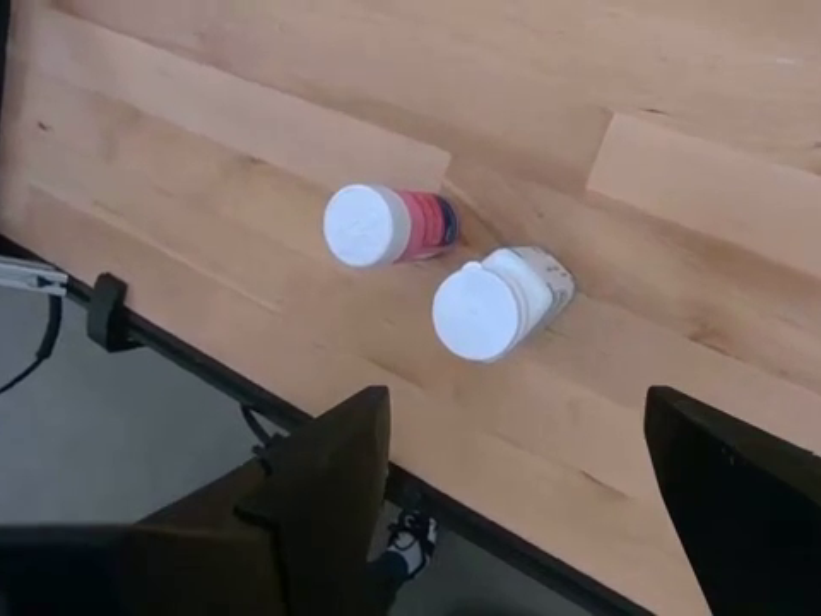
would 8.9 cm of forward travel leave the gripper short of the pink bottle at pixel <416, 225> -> yes
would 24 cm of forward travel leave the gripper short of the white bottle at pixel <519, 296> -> no
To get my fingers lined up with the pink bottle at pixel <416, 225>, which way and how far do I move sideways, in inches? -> left by 1.5 in
